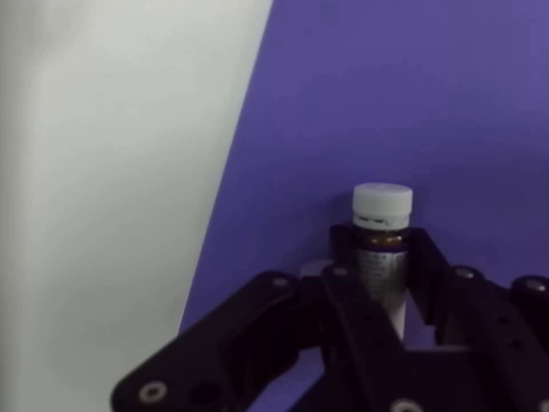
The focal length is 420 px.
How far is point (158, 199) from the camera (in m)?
0.184
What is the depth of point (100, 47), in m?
0.166
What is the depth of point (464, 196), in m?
0.178
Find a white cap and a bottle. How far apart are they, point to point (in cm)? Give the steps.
White cap: at (383, 200), depth ~ 15.5 cm
Bottle: at (384, 265), depth ~ 15.6 cm
Gap across the image ~ 2.4 cm
Depth gap = 15.6 - 15.5 = 0.1 cm
Straight-line distance = sqrt(gap across the image**2 + depth gap**2) = sqrt(2.4**2 + 0.1**2) = 2.4 cm
